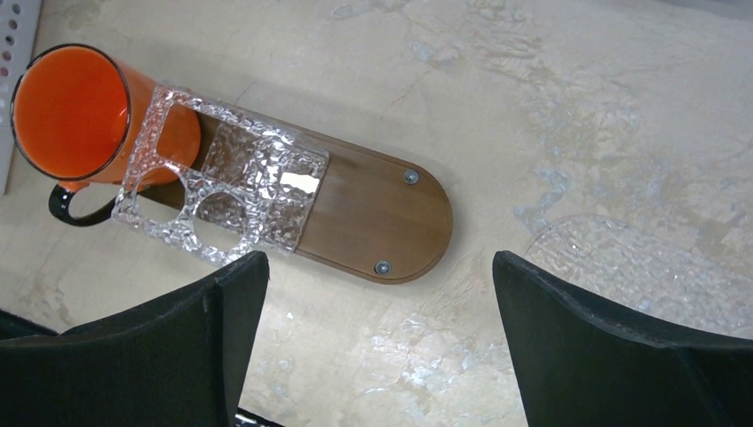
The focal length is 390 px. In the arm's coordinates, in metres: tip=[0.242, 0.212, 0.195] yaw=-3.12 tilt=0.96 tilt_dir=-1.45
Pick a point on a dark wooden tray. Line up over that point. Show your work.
Dark wooden tray: pixel (364, 214)
Going straight down, the gripper lands at: (408, 250)
Offset right in the image ≈ -0.035 m
Offset up in the image ≈ 0.029 m
Image right, in the arm's axes = (cos(yaw), sin(yaw)) = (cos(-3.12), sin(-3.12)) = (-1.000, -0.022)
Image up, in the arm's axes = (-sin(yaw), cos(yaw)) = (0.022, -1.000)
Move = offset right × image right + offset up × image up = -0.035 × (-1.000, -0.022) + 0.029 × (0.022, -1.000) = (0.036, -0.028) m
Target = tip + move = (0.242, 0.212) + (0.036, -0.028) = (0.278, 0.184) m
Length of the move = √(0.036² + (-0.028)²) = 0.046 m
Lined up already (within 0.02 m)? 0.046 ≥ 0.02, so no
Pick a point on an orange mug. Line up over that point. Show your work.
Orange mug: pixel (75, 107)
Going straight down, the gripper lands at: (408, 250)
Offset right in the image ≈ -0.247 m
Offset up in the image ≈ 0.107 m
Image right, in the arm's axes = (cos(yaw), sin(yaw)) = (cos(-3.12), sin(-3.12)) = (-1.000, -0.022)
Image up, in the arm's axes = (-sin(yaw), cos(yaw)) = (0.022, -1.000)
Move = offset right × image right + offset up × image up = -0.247 × (-1.000, -0.022) + 0.107 × (0.022, -1.000) = (0.249, -0.102) m
Target = tip + move = (0.242, 0.212) + (0.249, -0.102) = (0.491, 0.110) m
Length of the move = √(0.249² + (-0.102)²) = 0.269 m
Lined up already (within 0.02 m)? 0.269 ≥ 0.02, so no
